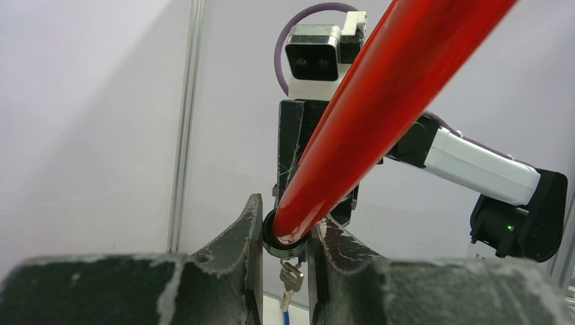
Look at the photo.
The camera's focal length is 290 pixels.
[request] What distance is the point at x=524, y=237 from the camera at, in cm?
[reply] It's 38.3 cm away.
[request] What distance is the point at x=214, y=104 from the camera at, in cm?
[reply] It's 89.4 cm away.
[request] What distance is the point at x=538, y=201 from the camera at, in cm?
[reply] It's 37.7 cm away.
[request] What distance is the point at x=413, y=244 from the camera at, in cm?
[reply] It's 74.2 cm away.
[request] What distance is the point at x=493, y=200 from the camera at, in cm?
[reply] It's 42.6 cm away.
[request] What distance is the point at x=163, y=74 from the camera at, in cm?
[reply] It's 81.5 cm away.
